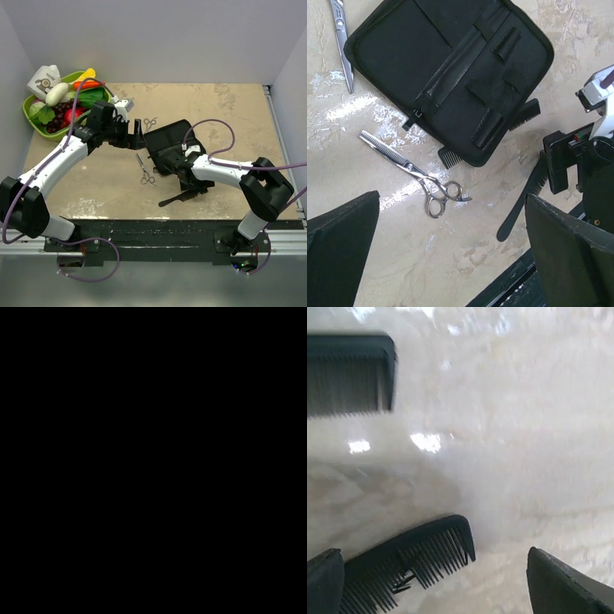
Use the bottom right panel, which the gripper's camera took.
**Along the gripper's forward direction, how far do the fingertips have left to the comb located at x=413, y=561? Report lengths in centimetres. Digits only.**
0.9

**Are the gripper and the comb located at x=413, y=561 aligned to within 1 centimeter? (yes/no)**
no

